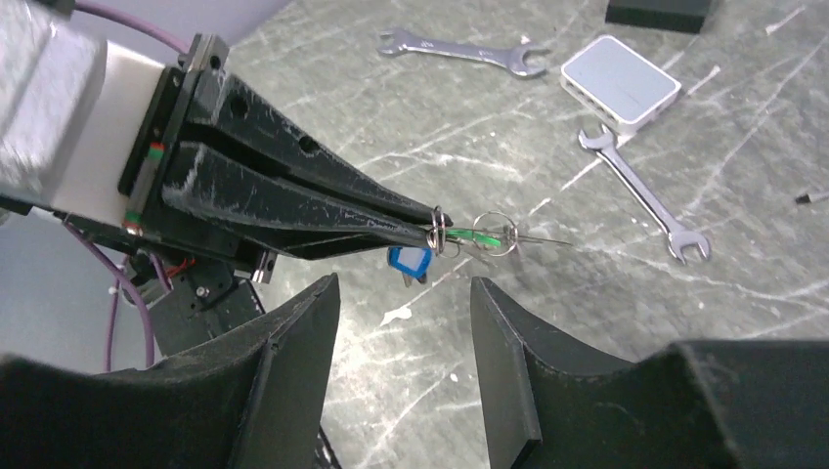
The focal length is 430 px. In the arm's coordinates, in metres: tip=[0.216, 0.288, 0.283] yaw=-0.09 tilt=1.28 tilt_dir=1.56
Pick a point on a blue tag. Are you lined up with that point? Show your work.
Blue tag: at (410, 259)
Spot straight below the gripper: (493, 363)
Offset right in the image ≈ -0.020 m
Offset up in the image ≈ 0.034 m
Image right, in the arm's axes = (cos(yaw), sin(yaw)) = (cos(-0.09), sin(-0.09)) = (0.996, -0.090)
Image up, in the arm's axes = (-sin(yaw), cos(yaw)) = (0.090, 0.996)
Move = offset right × image right + offset up × image up = -0.020 × (0.996, -0.090) + 0.034 × (0.090, 0.996) = (-0.017, 0.036) m
Goal = tip + move = (0.216, 0.288) + (-0.017, 0.036) = (0.199, 0.324) m
Distance to move = √((-0.017)² + 0.036²) = 0.040 m
Lined up (within 0.02 m)? 0.040 ≥ 0.02, so no
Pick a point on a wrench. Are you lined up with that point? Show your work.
Wrench: at (683, 238)
Spot straight below the gripper: (493, 363)
Offset right in the image ≈ 0.179 m
Offset up in the image ≈ 0.104 m
Image right, in the arm's axes = (cos(yaw), sin(yaw)) = (cos(-0.09), sin(-0.09)) = (0.996, -0.090)
Image up, in the arm's axes = (-sin(yaw), cos(yaw)) = (0.090, 0.996)
Move = offset right × image right + offset up × image up = 0.179 × (0.996, -0.090) + 0.104 × (0.090, 0.996) = (0.188, 0.087) m
Goal = tip + move = (0.216, 0.288) + (0.188, 0.087) = (0.404, 0.375) m
Distance to move = √(0.188² + 0.087²) = 0.207 m
Lined up (within 0.02 m)? 0.207 ≥ 0.02, so no
